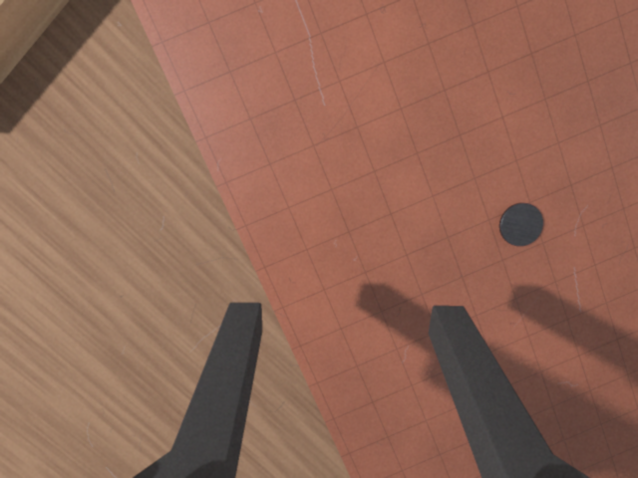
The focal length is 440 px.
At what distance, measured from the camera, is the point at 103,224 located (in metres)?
0.18

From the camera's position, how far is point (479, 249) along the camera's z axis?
0.19 metres

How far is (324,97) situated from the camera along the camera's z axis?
0.18 m

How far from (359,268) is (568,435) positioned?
0.13 m

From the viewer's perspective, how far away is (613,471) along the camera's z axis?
0.22 m

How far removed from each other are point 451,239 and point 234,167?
97 millimetres

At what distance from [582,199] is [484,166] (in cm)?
4.7

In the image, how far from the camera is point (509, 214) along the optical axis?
18.9cm

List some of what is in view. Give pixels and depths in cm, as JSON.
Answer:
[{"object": "coin", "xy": [520, 224], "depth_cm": 19.0}]

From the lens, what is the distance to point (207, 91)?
0.17 metres

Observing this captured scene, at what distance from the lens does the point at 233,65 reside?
0.17 m

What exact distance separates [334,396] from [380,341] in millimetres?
33

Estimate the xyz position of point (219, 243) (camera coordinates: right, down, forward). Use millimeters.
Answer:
(-42, 2, 184)

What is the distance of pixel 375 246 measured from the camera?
0.620 ft

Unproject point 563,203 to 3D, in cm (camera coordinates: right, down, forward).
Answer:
(10.7, -1.5, 19.2)
